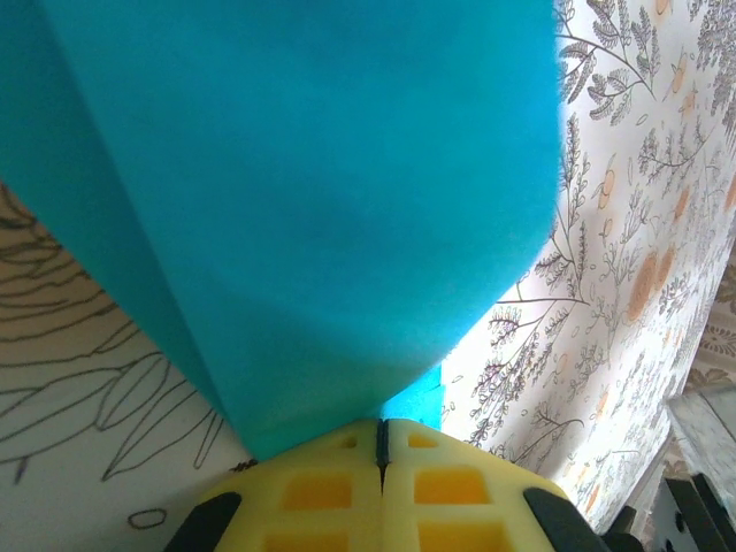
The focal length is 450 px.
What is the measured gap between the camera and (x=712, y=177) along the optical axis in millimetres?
290

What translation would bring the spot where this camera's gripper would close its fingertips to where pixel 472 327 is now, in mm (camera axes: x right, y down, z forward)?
(24, -22, 20)

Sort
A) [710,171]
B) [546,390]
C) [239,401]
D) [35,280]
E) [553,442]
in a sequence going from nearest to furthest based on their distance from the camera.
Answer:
1. [35,280]
2. [239,401]
3. [546,390]
4. [553,442]
5. [710,171]

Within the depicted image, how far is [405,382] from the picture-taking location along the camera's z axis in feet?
0.321

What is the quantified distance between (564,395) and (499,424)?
2.24 inches

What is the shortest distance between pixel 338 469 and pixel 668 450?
661 mm

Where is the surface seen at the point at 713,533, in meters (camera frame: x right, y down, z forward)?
(0.113, 0.085, 0.147)

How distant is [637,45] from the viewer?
14.0 cm

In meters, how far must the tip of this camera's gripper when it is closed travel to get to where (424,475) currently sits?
0.025

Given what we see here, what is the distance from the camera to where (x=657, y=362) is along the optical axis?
33.7 centimetres

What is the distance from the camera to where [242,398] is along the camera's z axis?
0.229ft

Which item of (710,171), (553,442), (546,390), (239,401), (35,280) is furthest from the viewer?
(710,171)

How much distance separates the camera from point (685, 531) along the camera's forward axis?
0.491ft

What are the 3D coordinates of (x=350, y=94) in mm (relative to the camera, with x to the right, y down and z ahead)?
(-3, -28, 69)

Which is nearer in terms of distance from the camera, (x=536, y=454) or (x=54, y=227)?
(x=54, y=227)

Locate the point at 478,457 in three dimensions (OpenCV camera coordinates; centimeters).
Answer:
(1.7, 2.9, 7.2)

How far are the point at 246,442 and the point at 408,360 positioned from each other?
3.9 cm

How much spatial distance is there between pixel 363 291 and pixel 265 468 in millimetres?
34

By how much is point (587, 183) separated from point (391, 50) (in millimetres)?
96

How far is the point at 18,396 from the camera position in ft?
0.154

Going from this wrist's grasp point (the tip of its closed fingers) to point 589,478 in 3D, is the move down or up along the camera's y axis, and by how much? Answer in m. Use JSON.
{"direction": "down", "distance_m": 0.092}

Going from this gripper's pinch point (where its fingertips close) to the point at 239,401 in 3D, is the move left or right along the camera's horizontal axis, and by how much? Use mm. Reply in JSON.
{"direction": "left", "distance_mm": 22}

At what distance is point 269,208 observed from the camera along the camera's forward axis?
0.065 metres

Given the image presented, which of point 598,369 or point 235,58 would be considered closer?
point 235,58

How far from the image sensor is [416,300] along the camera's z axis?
0.307 ft

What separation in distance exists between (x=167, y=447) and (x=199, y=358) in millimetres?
13

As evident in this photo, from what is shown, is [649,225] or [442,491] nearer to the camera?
[442,491]
